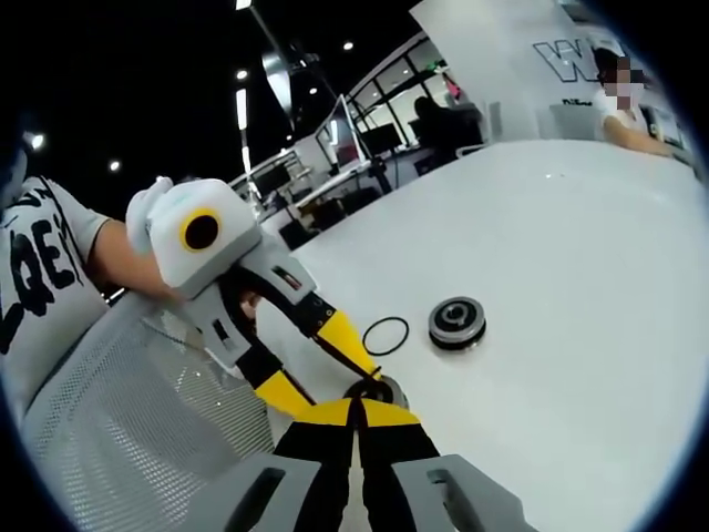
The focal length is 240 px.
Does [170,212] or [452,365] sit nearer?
[170,212]

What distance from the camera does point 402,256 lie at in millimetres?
309

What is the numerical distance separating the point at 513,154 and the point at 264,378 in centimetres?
83.1

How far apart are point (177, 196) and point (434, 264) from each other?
0.254 meters

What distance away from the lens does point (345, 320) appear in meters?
0.144

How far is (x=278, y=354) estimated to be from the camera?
0.249m

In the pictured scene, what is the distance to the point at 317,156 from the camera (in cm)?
437.8

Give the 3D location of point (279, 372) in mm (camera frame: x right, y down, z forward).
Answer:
(-44, 52, 124)

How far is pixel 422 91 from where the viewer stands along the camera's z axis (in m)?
2.402

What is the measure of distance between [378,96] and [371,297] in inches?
166.93

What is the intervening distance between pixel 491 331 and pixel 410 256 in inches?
6.63

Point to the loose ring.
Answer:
[387, 336]

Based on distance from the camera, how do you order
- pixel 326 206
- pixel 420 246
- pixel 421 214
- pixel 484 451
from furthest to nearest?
pixel 326 206, pixel 421 214, pixel 420 246, pixel 484 451

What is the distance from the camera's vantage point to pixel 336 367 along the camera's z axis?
19.4cm

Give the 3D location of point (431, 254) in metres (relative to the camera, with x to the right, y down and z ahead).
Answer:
(0.094, -0.036, 0.280)

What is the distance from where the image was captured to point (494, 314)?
0.161m

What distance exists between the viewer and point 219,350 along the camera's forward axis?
127mm

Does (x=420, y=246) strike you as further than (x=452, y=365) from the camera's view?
Yes
